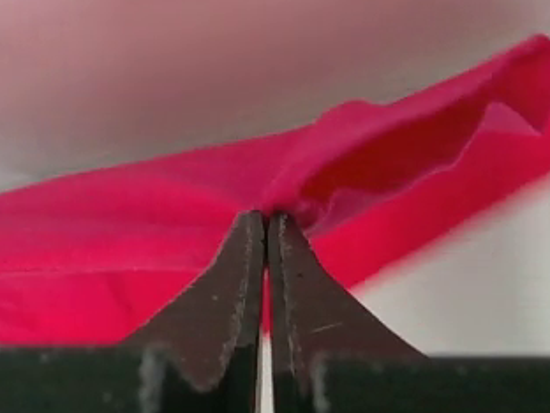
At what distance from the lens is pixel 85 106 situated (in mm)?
628

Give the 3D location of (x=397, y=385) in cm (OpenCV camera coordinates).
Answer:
(0.6, 0.9, 3.4)

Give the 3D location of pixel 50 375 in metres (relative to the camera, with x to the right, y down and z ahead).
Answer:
(-0.011, 0.008, 0.035)

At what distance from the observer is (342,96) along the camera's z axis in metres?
0.625

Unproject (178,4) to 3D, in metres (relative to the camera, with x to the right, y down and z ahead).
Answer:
(-0.067, -0.141, 0.472)

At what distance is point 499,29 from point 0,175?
58.4 cm

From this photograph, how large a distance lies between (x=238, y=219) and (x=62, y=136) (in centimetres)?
60.6

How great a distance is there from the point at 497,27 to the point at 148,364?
53.4cm

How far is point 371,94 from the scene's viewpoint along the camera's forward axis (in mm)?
624

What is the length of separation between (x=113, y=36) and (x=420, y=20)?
0.756 feet

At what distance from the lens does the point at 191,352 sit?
0.077 m

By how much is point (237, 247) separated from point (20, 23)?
1.422 ft

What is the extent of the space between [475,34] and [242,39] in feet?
0.593

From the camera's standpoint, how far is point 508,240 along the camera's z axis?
51.1 cm

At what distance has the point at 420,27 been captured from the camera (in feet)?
1.684

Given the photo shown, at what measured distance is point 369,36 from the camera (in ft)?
1.714

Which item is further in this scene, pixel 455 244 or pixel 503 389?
pixel 455 244

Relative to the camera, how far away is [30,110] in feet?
2.078

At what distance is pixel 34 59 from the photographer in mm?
539

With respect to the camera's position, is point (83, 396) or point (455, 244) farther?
point (455, 244)
